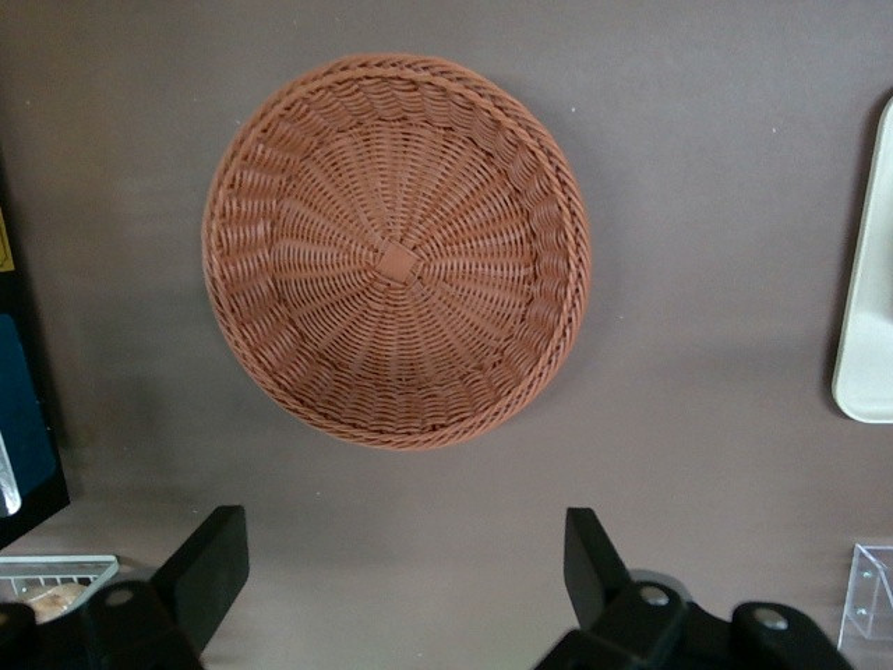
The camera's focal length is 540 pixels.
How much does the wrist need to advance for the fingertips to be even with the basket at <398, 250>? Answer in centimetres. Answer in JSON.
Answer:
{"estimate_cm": 29.4}
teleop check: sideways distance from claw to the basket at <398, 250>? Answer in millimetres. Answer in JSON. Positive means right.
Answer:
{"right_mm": -28}
